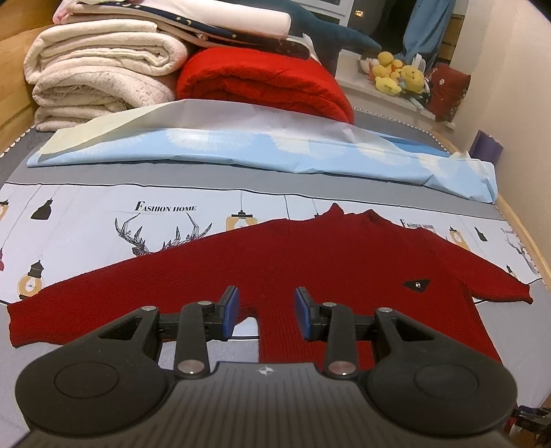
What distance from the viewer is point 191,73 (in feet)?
1.98

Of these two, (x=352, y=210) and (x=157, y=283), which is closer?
(x=157, y=283)

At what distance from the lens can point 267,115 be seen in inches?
28.27

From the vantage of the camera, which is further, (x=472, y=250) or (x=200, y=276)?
(x=472, y=250)

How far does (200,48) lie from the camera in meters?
0.66

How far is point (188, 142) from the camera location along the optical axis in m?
0.63

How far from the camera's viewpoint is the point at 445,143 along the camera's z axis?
4.076 feet

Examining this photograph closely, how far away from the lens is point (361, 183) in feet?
2.27

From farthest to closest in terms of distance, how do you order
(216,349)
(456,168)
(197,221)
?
(456,168)
(197,221)
(216,349)

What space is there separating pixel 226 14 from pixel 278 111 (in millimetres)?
371

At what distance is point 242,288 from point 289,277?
82mm

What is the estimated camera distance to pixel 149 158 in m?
0.58

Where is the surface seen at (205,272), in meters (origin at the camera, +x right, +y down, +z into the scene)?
(-0.102, 0.066, 0.403)

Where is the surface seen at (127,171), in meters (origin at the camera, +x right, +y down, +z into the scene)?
(-0.341, -0.144, 0.544)

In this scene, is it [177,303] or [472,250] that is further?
[472,250]

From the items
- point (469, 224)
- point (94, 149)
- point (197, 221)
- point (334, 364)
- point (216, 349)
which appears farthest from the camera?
point (469, 224)

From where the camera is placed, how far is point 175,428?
3.8 centimetres

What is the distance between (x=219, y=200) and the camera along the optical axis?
1.736ft

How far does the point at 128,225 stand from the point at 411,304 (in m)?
0.56

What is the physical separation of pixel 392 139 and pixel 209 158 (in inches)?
31.53

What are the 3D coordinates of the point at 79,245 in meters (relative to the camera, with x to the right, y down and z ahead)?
(-0.346, 0.026, 0.376)

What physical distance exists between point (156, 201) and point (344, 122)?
63.2 centimetres

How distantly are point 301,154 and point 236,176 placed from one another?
0.22 meters
